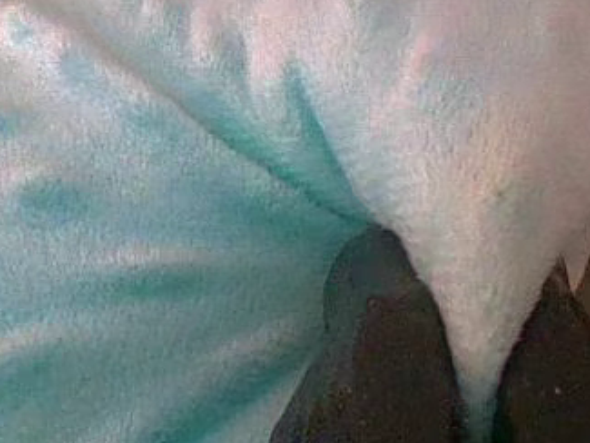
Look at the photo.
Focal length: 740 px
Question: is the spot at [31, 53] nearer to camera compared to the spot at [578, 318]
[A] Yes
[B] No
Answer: B

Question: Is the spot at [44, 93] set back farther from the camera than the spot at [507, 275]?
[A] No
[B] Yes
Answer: B

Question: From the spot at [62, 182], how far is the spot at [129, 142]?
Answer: 0.4 in

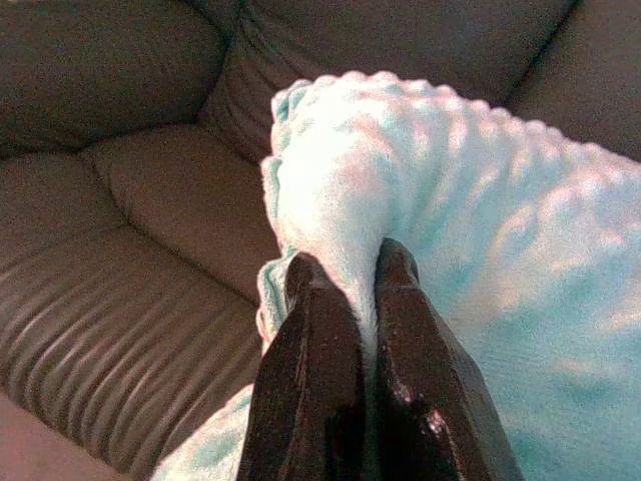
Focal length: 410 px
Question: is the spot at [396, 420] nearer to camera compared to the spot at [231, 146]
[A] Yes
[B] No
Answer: A

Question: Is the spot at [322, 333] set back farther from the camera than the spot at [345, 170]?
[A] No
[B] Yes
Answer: A

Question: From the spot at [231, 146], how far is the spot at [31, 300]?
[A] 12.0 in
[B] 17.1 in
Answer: B

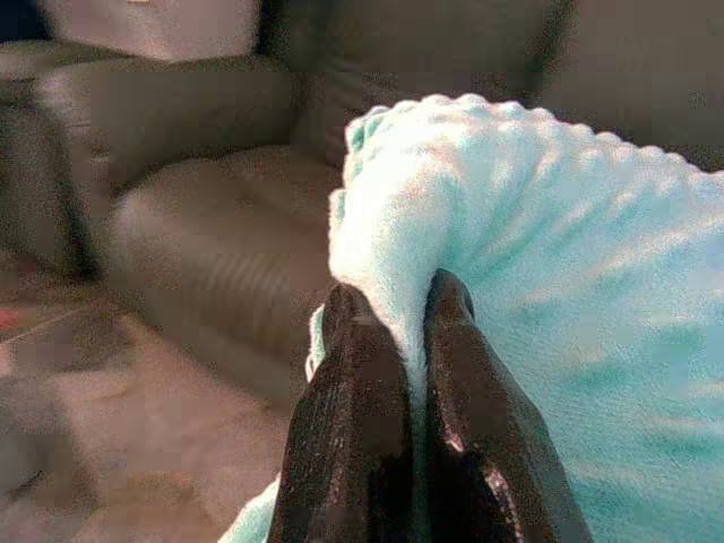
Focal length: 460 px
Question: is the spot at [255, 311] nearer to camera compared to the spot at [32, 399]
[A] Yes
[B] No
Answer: A

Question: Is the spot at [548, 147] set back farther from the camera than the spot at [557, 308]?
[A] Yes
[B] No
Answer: A

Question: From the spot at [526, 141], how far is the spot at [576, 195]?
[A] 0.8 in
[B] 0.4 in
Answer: A

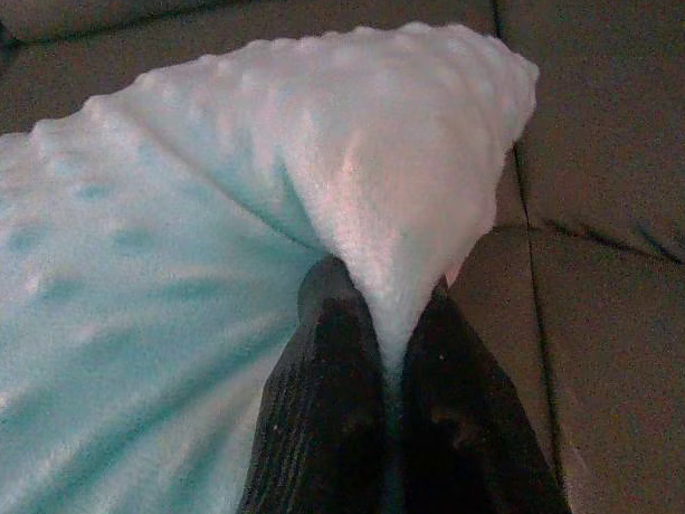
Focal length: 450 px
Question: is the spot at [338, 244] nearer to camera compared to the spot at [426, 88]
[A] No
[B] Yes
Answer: B

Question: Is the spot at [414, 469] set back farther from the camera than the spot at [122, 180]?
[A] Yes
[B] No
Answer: B

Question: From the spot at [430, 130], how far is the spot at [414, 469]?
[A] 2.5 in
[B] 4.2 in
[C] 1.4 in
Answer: A

